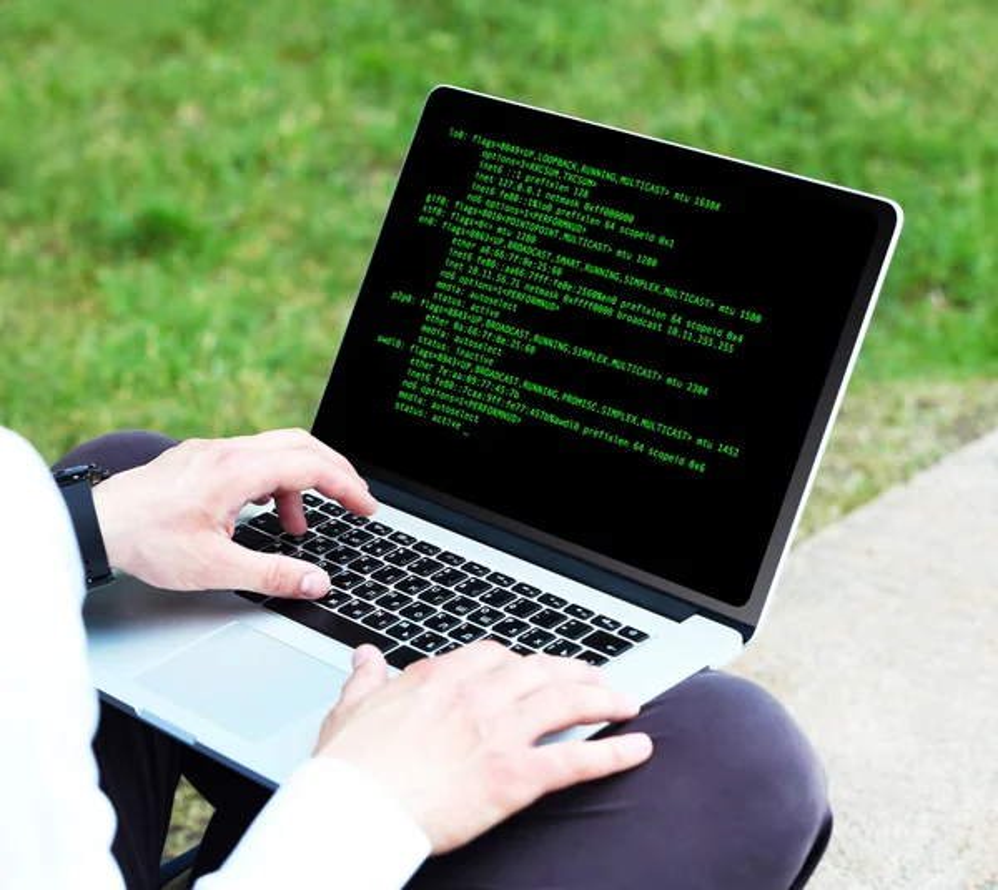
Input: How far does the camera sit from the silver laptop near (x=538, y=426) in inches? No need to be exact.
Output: 49 inches.
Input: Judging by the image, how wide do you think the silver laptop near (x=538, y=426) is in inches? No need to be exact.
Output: 11 inches.
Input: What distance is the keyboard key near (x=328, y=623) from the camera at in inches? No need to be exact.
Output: 45 inches.
